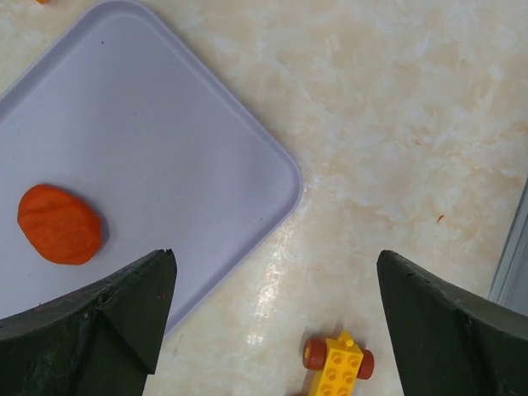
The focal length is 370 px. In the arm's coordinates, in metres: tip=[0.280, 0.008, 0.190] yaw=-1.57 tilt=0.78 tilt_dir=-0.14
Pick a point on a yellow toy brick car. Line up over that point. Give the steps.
Yellow toy brick car: pixel (334, 357)
Spot straight below the gripper: (249, 210)
Gap right in the picture ≈ 0.072 m
Gap up in the picture ≈ -0.128 m
Picture right, in the arm's axes = (cos(yaw), sin(yaw)) = (cos(-1.57), sin(-1.57)) = (0.001, -1.000)
Picture up, in the arm's axes = (-sin(yaw), cos(yaw)) = (1.000, 0.001)
Move = gap right × picture right + gap up × picture up = 0.072 × (0.001, -1.000) + (-0.128) × (1.000, 0.001) = (-0.128, -0.072) m
Goal = tip + move = (0.280, 0.008) + (-0.128, -0.072) = (0.152, -0.064) m
Distance to move = √((-0.128)² + (-0.072)²) = 0.147 m
Lined up before moving (within 0.02 m)? 0.147 ≥ 0.02, so no
